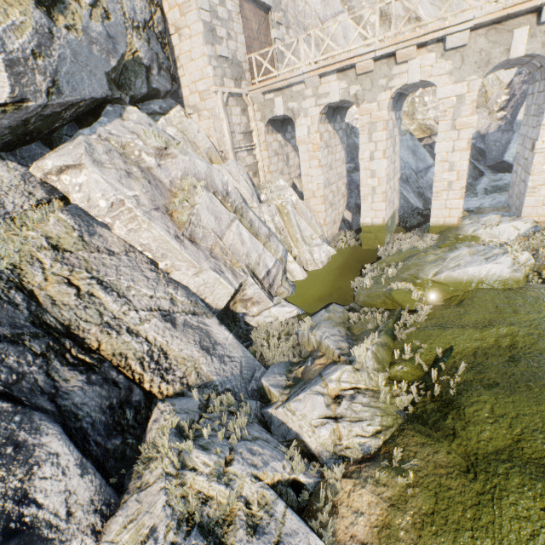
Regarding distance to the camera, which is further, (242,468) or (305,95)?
(305,95)

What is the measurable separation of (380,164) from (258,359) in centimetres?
980

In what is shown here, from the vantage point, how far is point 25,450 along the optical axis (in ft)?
12.1

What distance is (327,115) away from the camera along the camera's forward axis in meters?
13.3

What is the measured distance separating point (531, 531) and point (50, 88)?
39.1 feet

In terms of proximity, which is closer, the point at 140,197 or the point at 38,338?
the point at 38,338

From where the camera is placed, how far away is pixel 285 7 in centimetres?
1579

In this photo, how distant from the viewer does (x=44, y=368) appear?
4648 millimetres

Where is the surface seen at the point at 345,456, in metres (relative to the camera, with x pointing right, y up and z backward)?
(1.39, -3.52, -5.20)

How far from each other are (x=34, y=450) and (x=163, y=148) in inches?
325

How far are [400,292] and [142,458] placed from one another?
24.8 feet

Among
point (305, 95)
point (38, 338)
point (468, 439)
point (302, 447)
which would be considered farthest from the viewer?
point (305, 95)

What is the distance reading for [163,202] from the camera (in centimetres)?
845

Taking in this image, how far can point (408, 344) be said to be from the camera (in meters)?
6.75

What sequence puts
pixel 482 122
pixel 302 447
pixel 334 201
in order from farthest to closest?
pixel 482 122, pixel 334 201, pixel 302 447

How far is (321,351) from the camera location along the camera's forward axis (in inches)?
300

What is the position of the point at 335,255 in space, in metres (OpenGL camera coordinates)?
(3.27, 0.91, -14.23)

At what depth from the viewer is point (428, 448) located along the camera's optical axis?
4711 mm

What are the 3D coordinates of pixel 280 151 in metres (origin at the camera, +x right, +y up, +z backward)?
(0.47, 7.01, -15.75)

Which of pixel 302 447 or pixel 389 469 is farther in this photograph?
pixel 302 447

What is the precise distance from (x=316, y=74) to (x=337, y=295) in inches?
369

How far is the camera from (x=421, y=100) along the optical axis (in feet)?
71.4

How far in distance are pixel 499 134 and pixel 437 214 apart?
14154 millimetres
